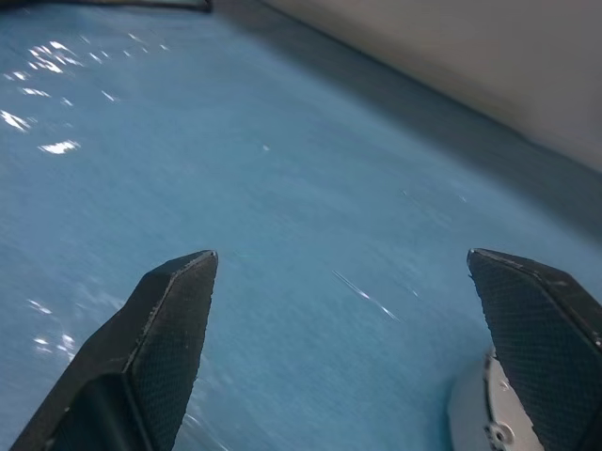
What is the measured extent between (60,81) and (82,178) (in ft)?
0.420

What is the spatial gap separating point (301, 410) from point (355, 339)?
4.7 cm

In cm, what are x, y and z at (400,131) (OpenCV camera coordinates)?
(10.1, -10.4, 39.4)

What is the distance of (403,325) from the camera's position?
20.3 centimetres

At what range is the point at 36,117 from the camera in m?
0.250

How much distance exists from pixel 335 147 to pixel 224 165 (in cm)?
10.9

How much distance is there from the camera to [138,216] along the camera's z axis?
0.209 meters

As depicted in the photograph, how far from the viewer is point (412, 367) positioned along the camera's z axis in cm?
18.5

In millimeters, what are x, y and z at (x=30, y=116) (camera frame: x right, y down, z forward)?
(-187, -77, 249)

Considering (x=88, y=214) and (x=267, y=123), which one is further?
(x=267, y=123)

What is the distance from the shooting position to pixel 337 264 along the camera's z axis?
22.3cm

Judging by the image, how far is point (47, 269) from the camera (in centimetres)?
17.0

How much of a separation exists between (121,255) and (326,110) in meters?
0.265

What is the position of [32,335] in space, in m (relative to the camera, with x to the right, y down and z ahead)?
(-0.110, 0.043, 0.148)

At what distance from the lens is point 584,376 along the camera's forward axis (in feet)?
0.206

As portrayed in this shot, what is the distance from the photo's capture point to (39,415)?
0.054 meters

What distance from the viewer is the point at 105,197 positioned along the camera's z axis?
0.213 m

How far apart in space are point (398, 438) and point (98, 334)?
0.455 feet

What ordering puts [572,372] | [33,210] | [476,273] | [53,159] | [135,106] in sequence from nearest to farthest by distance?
[572,372] < [476,273] < [33,210] < [53,159] < [135,106]

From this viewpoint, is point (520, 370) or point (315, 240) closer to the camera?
point (520, 370)

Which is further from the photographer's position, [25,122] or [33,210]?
[25,122]

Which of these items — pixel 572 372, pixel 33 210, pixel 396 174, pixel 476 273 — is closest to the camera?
pixel 572 372

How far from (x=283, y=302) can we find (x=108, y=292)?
3.28 inches
